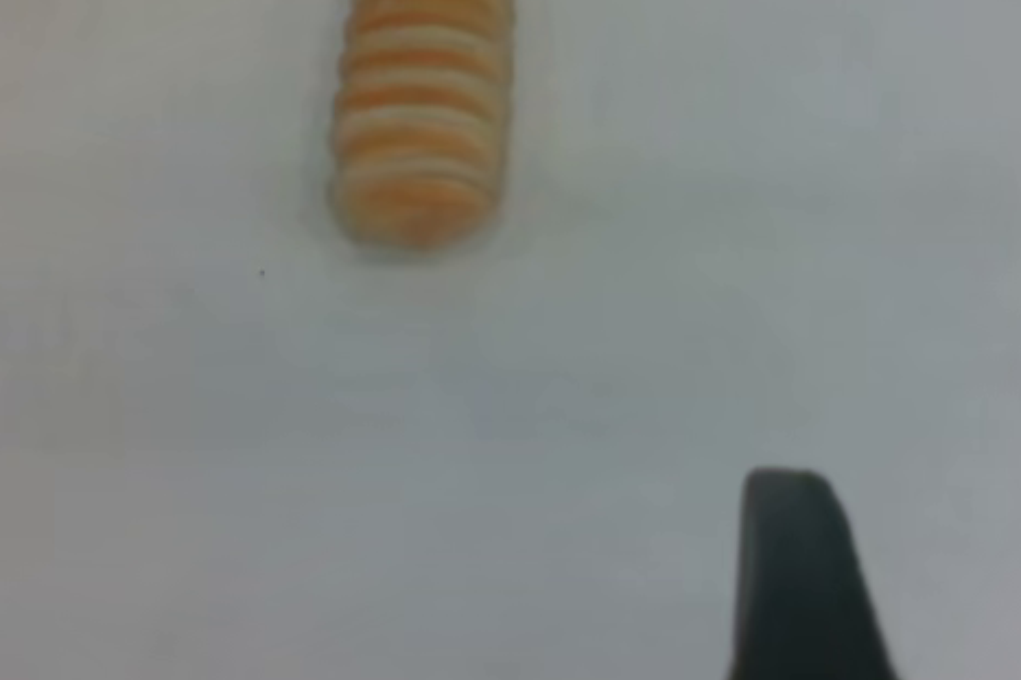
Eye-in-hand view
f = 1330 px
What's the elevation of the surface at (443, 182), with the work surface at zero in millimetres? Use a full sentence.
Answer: Relative to the work surface, the height of the surface at (443, 182) is 39 millimeters.
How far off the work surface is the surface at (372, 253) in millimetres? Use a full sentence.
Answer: Relative to the work surface, the height of the surface at (372, 253) is 0 millimeters.
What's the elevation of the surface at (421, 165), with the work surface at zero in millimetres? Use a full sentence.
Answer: Measured up from the work surface, the surface at (421, 165) is at 40 millimeters.
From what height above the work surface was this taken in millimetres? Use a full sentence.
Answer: The camera is 415 millimeters above the work surface.
